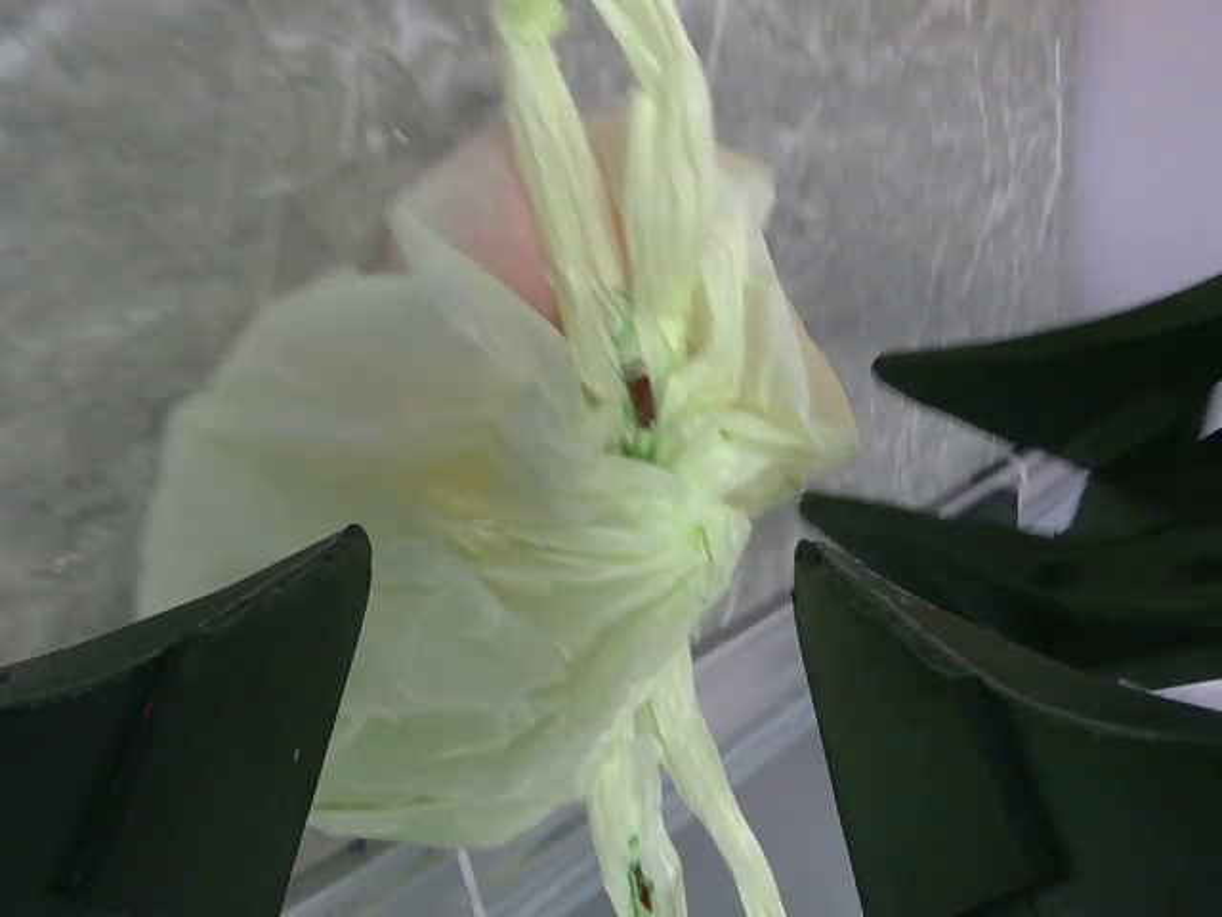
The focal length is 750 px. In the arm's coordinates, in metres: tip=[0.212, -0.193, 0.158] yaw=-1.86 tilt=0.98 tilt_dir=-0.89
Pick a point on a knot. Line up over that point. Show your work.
Knot: at (659, 480)
Going straight down, the gripper lands at: (410, 498)
Error right in the picture ≈ 0.073 m
Error up in the picture ≈ 0.002 m
Picture right, in the arm's axes = (cos(yaw), sin(yaw)) = (cos(-1.86), sin(-1.86)) = (-0.285, -0.958)
Picture up, in the arm's axes = (-sin(yaw), cos(yaw)) = (0.958, -0.285)
Move = error right · picture right + error up · picture up = 0.073 · (-0.285, -0.958) + 0.002 · (0.958, -0.285) = (-0.019, -0.071) m
Goal = tip + move = (0.212, -0.193) + (-0.019, -0.071) = (0.193, -0.264) m
Length of the move = √((-0.019)² + (-0.071)²) = 0.073 m
Already lined up (within 0.02 m)? 0.073 ≥ 0.02, so no
